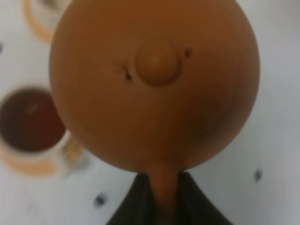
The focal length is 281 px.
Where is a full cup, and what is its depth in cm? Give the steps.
Position in the image: (29, 119)
Opposite edges: (7, 93), (54, 172)
Apparent span = √((54 − 7)² + (172 − 93)²) = 92 px
Actual span ≈ 7.3 cm
Distance = focal length × actual span / apparent span = 281 × 7.3 / 92 = 22.3 cm
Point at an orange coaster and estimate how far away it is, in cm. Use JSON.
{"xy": [28, 164], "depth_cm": 22.6}
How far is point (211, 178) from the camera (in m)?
0.276
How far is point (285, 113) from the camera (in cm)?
31.8
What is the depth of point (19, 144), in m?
0.220
